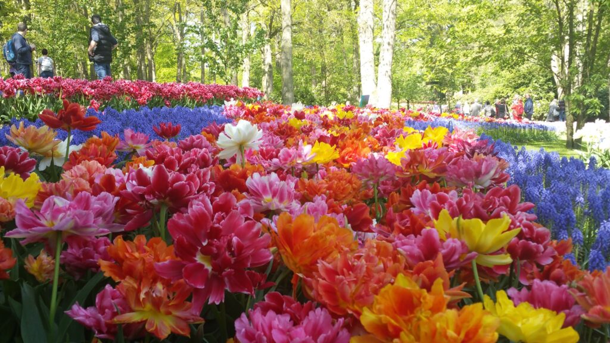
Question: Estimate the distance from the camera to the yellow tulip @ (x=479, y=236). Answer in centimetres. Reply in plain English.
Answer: 64 centimeters or so.

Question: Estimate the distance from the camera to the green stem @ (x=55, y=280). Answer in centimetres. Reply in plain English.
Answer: 65 centimeters or so.

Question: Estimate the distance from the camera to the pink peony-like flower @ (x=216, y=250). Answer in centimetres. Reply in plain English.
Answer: 61 centimeters or so.

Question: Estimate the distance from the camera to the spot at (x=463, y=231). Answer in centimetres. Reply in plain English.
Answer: 65 centimeters or so.

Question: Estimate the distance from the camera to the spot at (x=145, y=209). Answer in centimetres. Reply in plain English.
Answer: 78 centimeters or so.

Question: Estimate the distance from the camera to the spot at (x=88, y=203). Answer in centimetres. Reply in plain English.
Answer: 70 centimeters or so.

